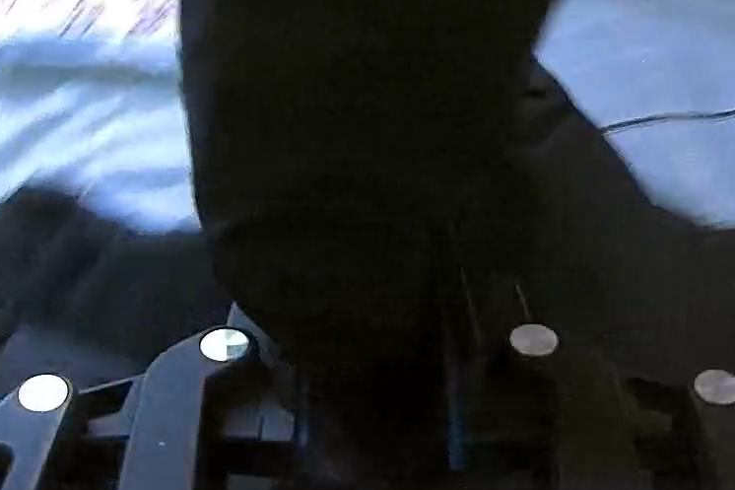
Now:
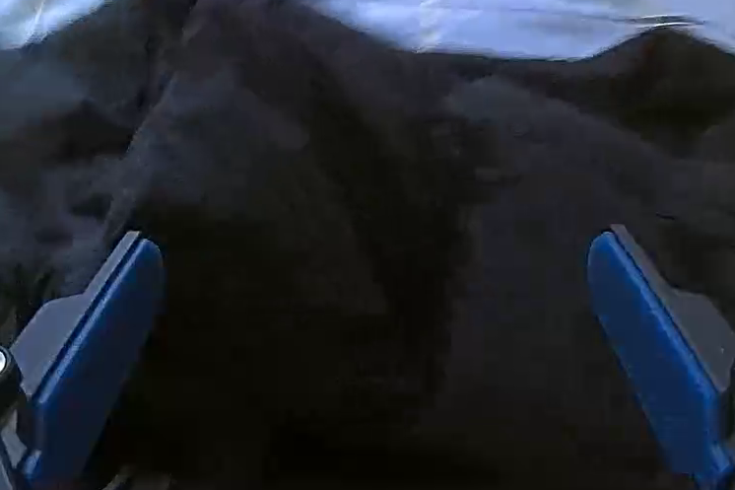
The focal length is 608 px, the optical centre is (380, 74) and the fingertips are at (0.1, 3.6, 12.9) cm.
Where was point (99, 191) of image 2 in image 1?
out of view
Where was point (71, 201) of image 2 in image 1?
out of view
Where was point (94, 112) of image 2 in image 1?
out of view
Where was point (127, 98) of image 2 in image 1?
[12, 299]
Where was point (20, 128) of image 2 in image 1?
out of view
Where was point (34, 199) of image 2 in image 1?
out of view
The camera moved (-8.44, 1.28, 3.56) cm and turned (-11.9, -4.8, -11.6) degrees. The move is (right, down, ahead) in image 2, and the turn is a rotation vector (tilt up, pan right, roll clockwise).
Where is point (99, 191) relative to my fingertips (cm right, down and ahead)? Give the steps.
In image 1: out of view, so can't triangulate
Depth by eye ≈ 24.9 cm
Right of the camera ≈ -12.7 cm
Down from the camera ≈ 5.3 cm
Offset = (right, down, depth) - fingertips = (-12.7, 5.3, 24.9) - (0.1, 3.6, 12.9) = (-12.8, 1.7, 12.0) cm
Between the fingers? no
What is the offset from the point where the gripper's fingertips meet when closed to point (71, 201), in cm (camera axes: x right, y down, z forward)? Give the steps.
In image 1: out of view, so can't triangulate
Depth by eye ≈ 24.6 cm
Right of the camera ≈ -14.0 cm
Down from the camera ≈ 5.7 cm
Offset = (right, down, depth) - fingertips = (-14.0, 5.7, 24.6) - (0.1, 3.6, 12.9) = (-14.1, 2.1, 11.7) cm
Between the fingers? no
